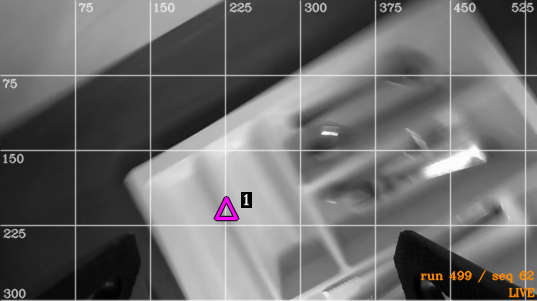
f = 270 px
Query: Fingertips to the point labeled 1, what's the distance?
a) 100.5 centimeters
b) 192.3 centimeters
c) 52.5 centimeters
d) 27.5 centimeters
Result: d
